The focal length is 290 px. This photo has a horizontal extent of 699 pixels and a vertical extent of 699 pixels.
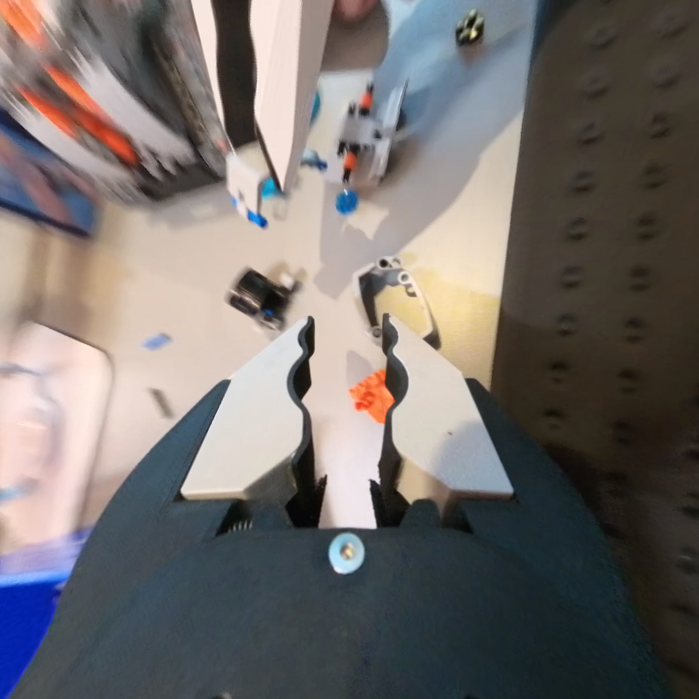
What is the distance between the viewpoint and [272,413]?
0.081 m

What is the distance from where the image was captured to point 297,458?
70mm

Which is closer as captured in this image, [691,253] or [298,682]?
[298,682]

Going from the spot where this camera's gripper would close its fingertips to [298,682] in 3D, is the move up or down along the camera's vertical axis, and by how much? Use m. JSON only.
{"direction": "down", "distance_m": 0.058}

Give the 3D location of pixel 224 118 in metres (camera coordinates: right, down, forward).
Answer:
(-0.053, -0.098, 0.124)

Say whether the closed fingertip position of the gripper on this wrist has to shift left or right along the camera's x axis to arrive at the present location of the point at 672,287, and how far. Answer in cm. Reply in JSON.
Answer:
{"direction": "right", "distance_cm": 13.0}

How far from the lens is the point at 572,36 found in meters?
0.138

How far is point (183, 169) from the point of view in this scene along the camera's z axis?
0.220 metres

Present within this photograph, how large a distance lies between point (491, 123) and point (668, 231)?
0.347ft

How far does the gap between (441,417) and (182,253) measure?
265 mm

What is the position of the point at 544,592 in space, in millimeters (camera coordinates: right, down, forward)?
(30, 37, 45)

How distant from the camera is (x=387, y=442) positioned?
74mm

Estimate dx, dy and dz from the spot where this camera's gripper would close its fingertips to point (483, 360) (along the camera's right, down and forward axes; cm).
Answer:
(7.3, 2.1, 0.9)

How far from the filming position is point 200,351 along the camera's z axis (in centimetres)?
24.0

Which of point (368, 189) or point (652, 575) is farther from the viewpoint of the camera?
point (368, 189)

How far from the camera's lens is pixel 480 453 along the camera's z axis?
0.070 meters

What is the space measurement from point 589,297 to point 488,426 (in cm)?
9.7

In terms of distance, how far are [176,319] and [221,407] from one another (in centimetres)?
20.8

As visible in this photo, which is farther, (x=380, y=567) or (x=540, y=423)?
(x=540, y=423)

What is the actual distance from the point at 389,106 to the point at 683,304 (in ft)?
0.612

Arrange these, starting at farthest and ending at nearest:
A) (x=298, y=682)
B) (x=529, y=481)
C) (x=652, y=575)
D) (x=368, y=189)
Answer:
(x=368, y=189) > (x=652, y=575) > (x=529, y=481) > (x=298, y=682)

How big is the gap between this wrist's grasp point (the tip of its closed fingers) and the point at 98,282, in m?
0.300

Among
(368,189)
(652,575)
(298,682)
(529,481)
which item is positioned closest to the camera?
(298,682)

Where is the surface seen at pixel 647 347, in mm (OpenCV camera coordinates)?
(122, -1, 120)

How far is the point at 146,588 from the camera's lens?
1.78 inches

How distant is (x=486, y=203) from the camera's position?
0.166 meters

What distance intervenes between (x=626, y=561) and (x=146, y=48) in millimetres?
354
